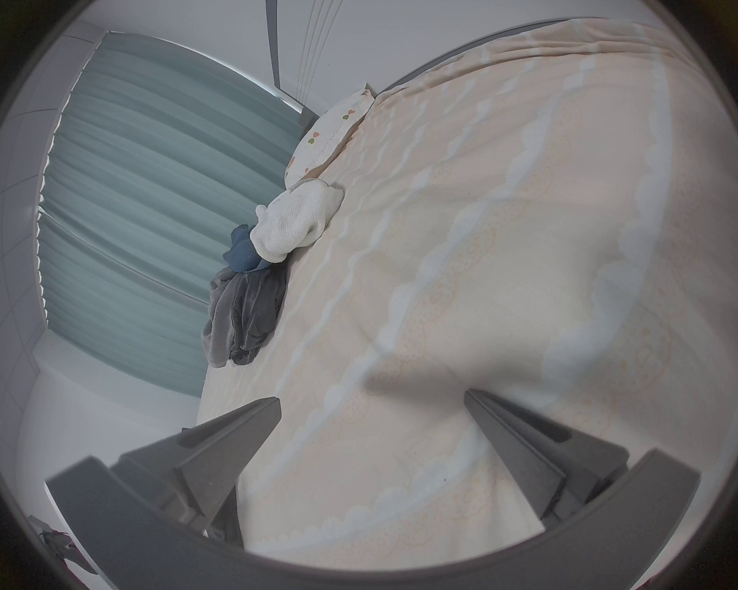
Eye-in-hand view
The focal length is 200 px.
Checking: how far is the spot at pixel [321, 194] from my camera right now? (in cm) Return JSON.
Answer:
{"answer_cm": 28.1}
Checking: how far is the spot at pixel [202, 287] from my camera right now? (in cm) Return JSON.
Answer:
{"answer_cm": 146.8}
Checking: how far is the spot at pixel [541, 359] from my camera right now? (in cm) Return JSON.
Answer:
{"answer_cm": 6.1}
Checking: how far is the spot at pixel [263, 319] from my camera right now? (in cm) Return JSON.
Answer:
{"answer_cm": 28.4}
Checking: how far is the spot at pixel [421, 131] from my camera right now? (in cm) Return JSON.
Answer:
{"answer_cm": 20.3}
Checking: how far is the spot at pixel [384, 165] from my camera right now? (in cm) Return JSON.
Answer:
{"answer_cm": 23.5}
